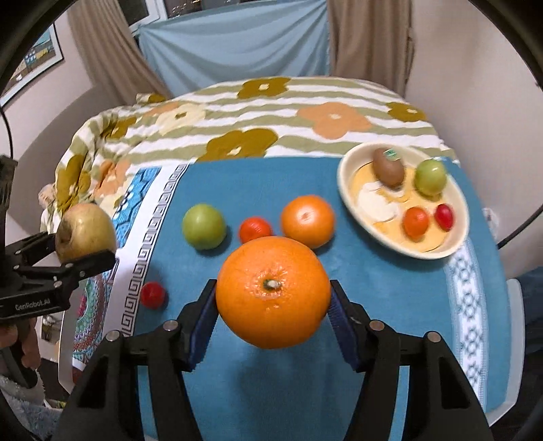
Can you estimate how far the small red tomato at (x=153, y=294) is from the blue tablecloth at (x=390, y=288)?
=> 10.2in
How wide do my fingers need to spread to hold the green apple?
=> 2.1in
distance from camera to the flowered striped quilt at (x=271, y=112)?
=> 29.2in
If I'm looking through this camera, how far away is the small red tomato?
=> 7.7in
